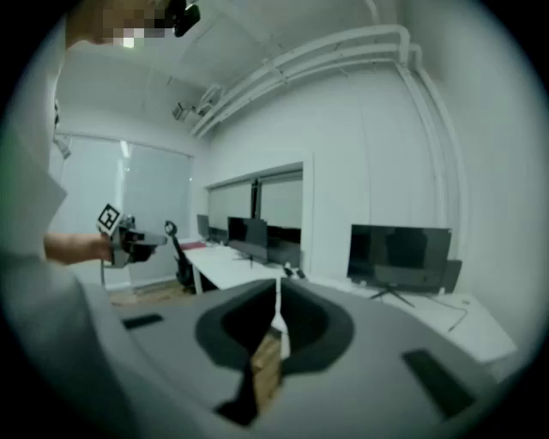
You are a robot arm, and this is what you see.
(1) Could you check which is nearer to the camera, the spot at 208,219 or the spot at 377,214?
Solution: the spot at 377,214
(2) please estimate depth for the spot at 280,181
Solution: 1.54m
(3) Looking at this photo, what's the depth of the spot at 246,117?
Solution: 1.73m
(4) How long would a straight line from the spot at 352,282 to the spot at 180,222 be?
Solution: 2.82m
